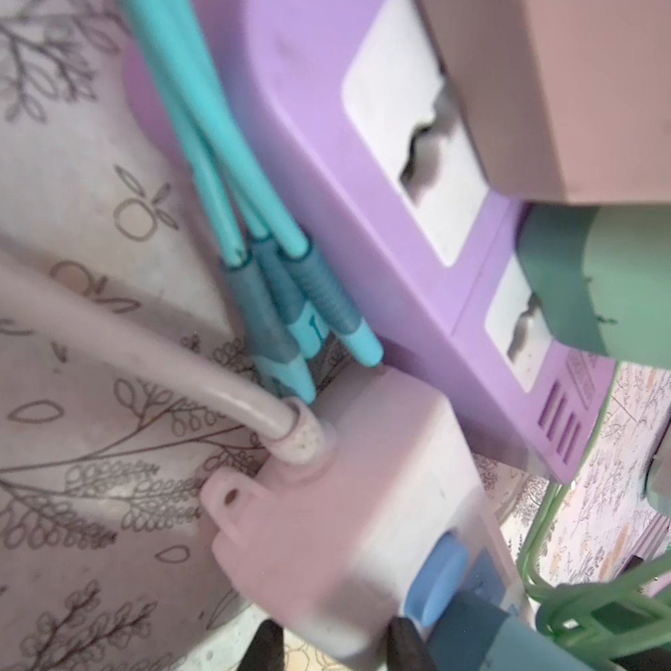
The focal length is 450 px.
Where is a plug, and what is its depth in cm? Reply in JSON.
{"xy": [353, 538], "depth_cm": 7.9}
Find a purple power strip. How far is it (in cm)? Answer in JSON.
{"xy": [287, 17], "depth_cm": 4.6}
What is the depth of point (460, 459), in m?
0.097
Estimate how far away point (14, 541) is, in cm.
6.8
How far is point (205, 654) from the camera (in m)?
0.099
